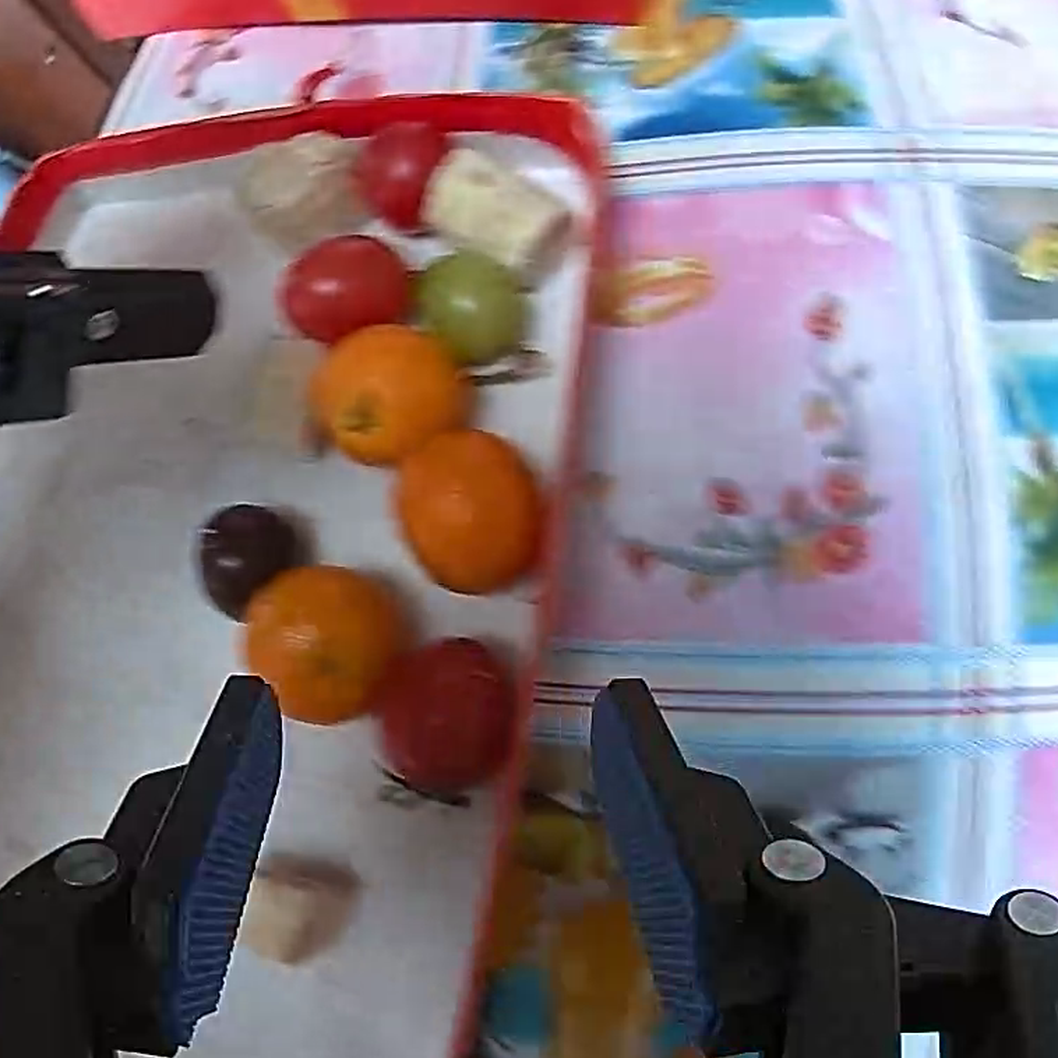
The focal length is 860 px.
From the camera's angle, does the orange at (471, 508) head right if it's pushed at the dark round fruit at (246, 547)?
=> no
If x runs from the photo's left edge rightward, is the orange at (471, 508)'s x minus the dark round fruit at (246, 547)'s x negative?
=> no
